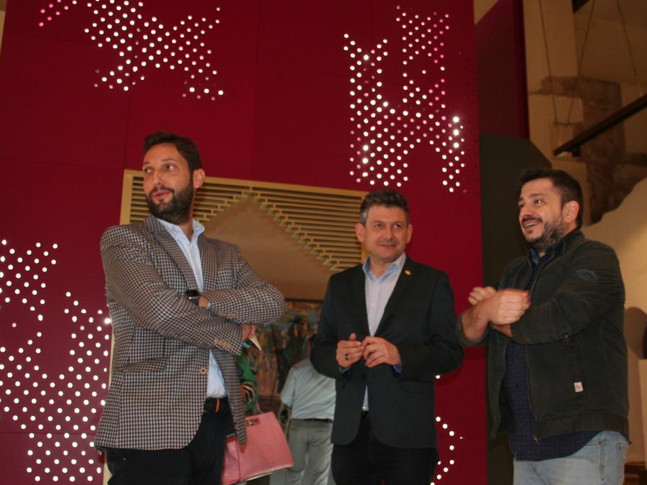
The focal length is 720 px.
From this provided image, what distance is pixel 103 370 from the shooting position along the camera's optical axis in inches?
160

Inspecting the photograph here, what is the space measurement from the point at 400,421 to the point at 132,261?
121 cm

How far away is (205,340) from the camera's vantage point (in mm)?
2318

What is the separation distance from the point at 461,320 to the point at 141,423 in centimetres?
115

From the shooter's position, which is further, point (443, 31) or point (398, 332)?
point (443, 31)

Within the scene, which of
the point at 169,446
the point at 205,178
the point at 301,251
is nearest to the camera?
the point at 169,446

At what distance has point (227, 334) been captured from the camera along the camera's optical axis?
2.38m

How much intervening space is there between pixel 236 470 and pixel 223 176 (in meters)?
2.25

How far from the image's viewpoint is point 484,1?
8201mm

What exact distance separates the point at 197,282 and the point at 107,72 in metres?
2.36

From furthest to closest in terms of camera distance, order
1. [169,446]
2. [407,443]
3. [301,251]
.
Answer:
[301,251] > [407,443] > [169,446]

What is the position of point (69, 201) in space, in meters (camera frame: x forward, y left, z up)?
(4.22, 1.46, 0.24)

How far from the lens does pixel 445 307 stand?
3072mm

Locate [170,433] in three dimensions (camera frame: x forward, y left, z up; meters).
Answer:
(2.20, 0.46, -0.58)

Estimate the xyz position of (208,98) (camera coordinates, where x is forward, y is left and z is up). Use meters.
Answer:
(4.52, 0.71, 0.90)

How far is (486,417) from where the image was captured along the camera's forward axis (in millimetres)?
4696

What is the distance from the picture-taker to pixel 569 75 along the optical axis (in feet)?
34.7

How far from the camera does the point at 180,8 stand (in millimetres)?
4620

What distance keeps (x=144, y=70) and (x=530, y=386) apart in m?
3.22

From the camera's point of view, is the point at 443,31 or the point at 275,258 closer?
the point at 443,31

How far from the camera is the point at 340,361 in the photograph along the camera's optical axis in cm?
289

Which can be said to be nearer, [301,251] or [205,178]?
[205,178]

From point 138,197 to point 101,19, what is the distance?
3.82 ft
